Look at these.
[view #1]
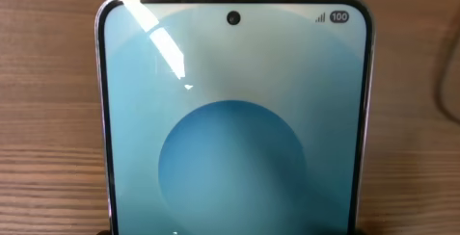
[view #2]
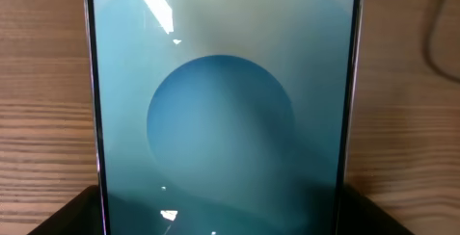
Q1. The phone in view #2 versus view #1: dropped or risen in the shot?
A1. Risen

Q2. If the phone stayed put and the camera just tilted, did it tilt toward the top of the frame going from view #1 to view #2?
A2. No

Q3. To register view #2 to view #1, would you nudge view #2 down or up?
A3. Down

